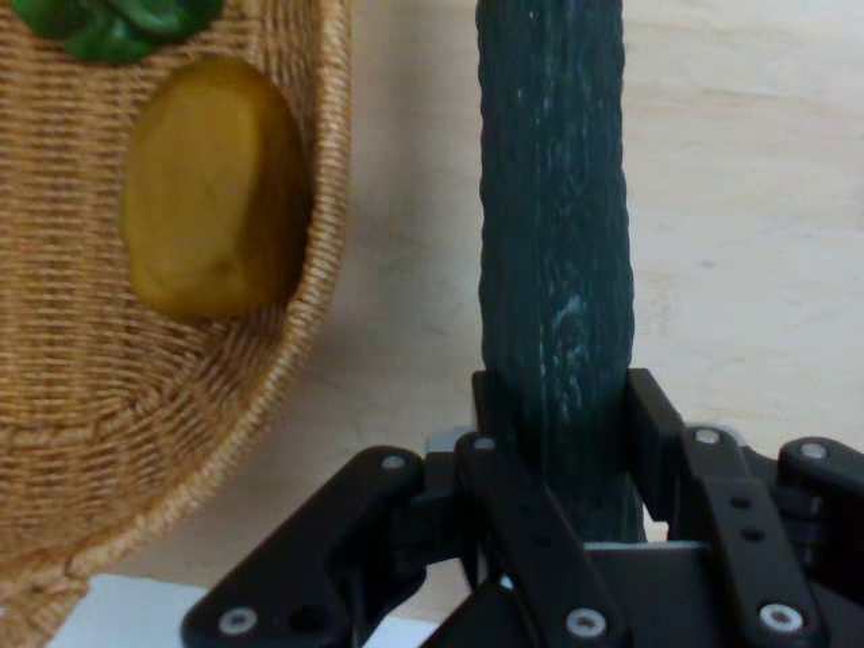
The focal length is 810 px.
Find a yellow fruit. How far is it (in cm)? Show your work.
Position in the image: (218, 195)
Opposite edges: (216, 58), (216, 316)
Apparent size = 316 - 58 = 258 px
Physical size ~ 8.8 cm
Distance from the camera = focal length * physical size / apparent size = 810 * 8.8 / 258 = 27.6 cm
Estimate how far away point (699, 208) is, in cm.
31.4
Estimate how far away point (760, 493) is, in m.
0.12
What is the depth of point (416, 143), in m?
0.32
